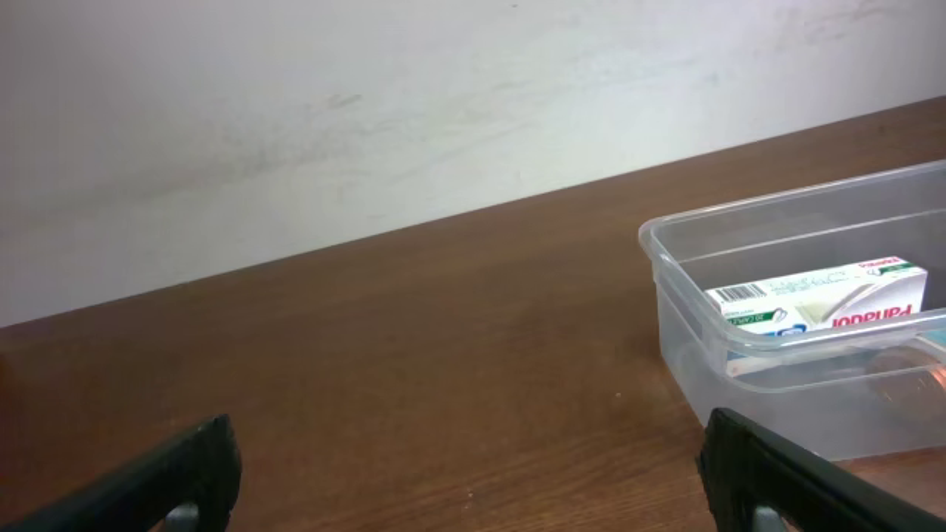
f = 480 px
Would the gripper have to move left or right to meet the container near x=855, y=404? Answer: right
How much further along its pointing direction must the tool tip go to reach the level of the container near x=855, y=404 (cm)? Roughly is fine. Digits only. Answer: 10
